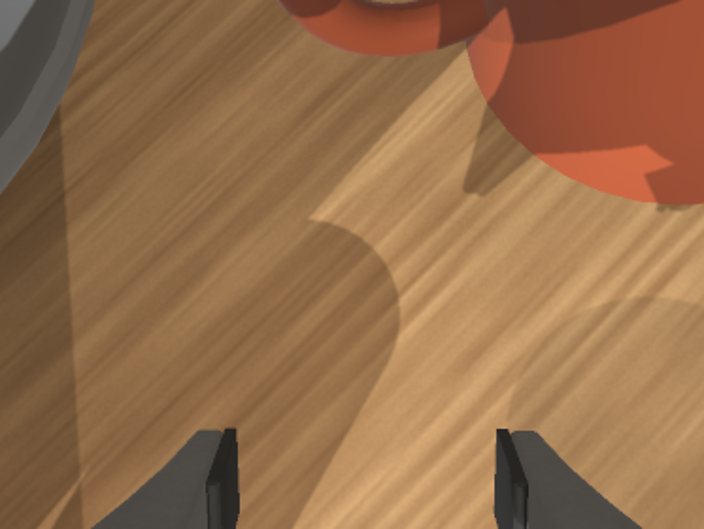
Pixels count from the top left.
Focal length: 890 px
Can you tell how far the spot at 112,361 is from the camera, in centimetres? Around 17.9 cm.
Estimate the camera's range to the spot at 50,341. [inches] Around 7.1 in.
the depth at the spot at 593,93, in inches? Around 5.8 in.
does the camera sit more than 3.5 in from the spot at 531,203 Yes.
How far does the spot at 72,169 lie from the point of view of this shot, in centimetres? Around 19.3 cm.
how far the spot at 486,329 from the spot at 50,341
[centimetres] Around 8.8 cm.
